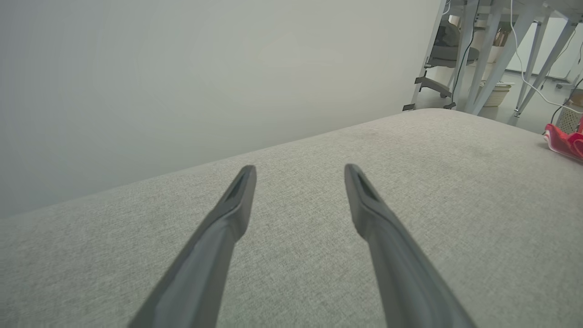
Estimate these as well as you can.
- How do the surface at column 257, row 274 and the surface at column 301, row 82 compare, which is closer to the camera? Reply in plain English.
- Looking at the surface at column 257, row 274 and the surface at column 301, row 82, what sits nearer the lens is the surface at column 257, row 274.
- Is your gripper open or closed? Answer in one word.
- Open
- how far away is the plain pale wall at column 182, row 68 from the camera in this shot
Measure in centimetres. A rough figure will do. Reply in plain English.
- In this image, the depth of the plain pale wall at column 182, row 68 is roughly 36 cm.
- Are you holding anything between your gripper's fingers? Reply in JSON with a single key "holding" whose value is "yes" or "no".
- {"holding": "no"}
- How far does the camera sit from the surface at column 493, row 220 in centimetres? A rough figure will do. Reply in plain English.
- In camera coordinates, the surface at column 493, row 220 has a depth of 18 cm.
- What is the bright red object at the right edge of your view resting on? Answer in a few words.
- The grey textured surface
